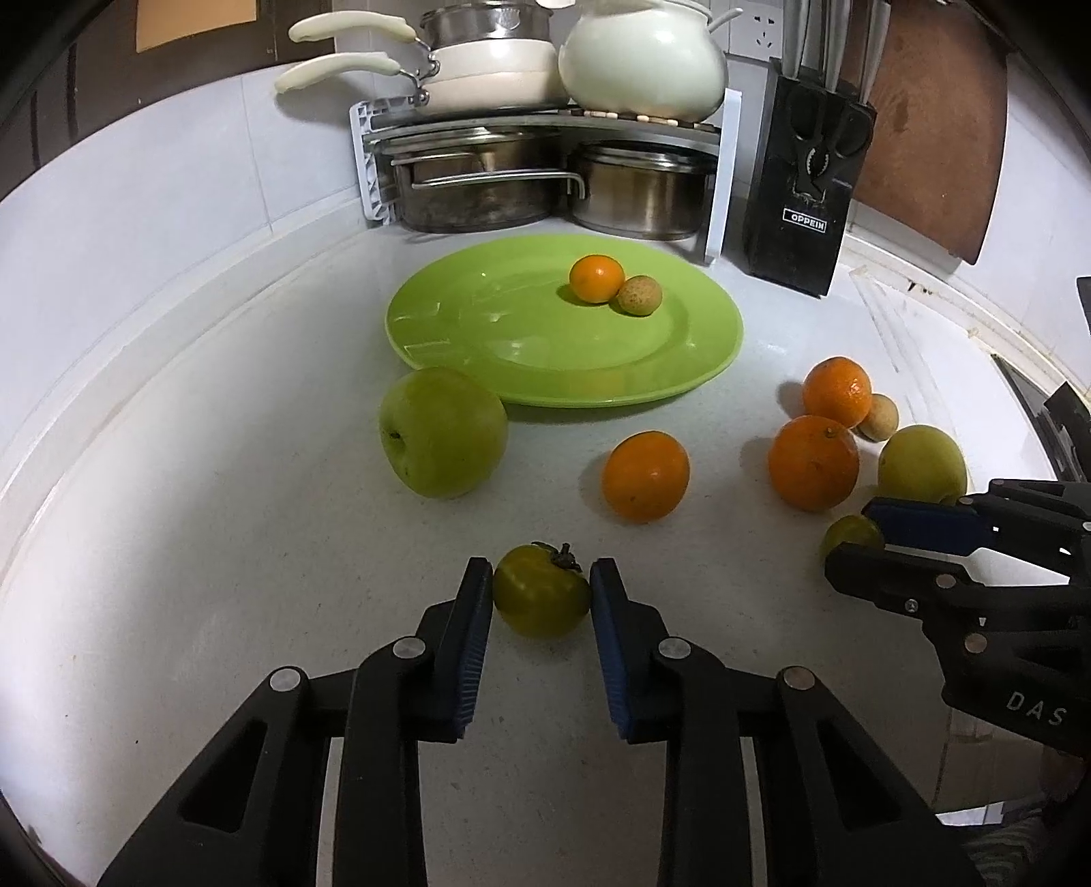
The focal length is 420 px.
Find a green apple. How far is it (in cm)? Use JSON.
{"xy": [444, 426], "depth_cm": 13.9}
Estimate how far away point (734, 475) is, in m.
0.173
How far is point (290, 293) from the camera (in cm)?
32.0
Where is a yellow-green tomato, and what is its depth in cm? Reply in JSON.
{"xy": [539, 586], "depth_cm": 11.2}
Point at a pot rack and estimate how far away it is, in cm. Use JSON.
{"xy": [376, 121], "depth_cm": 33.5}
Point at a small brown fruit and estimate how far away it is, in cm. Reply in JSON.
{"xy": [641, 294], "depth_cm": 23.9}
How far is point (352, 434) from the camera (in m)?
0.193
